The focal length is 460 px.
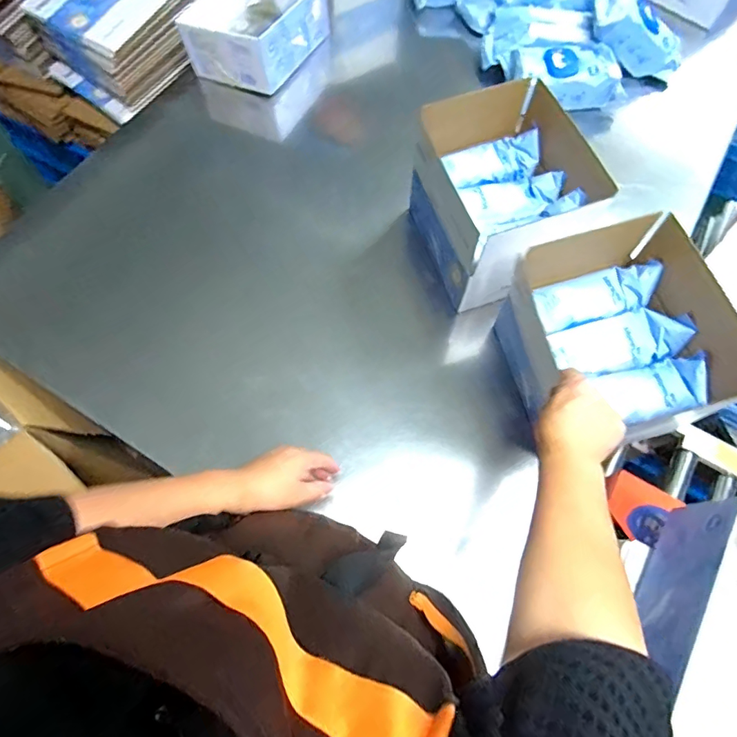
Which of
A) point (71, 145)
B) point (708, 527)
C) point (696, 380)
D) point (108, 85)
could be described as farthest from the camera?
point (71, 145)

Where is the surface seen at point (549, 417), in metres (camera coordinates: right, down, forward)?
(0.186, 0.050, 0.468)

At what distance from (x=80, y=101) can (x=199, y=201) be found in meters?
0.435

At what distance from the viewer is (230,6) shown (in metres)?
1.013

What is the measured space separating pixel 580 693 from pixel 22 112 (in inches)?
64.44

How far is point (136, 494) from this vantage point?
16.90 inches

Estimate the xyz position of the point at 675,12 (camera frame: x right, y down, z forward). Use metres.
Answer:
(0.731, -0.848, 1.086)

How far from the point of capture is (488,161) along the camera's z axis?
757 mm

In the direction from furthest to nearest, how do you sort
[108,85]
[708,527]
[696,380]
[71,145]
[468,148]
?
[71,145], [108,85], [468,148], [696,380], [708,527]

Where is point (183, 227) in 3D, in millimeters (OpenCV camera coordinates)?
(-416, -317, 1023)

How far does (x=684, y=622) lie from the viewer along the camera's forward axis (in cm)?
41.6

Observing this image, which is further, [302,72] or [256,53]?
[302,72]

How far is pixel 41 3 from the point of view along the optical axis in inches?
40.20

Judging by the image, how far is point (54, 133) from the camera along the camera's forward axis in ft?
3.947

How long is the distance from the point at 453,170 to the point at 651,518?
23.56 inches

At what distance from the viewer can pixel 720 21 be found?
106.2cm

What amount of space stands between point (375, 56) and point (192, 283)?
1.047 meters

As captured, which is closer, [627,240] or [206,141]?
[627,240]

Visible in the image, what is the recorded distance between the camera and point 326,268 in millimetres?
822

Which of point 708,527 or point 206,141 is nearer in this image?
point 708,527

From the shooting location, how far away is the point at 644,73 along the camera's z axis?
0.997 metres

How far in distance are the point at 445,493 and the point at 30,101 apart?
1383 millimetres

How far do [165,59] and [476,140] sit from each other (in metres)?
0.732
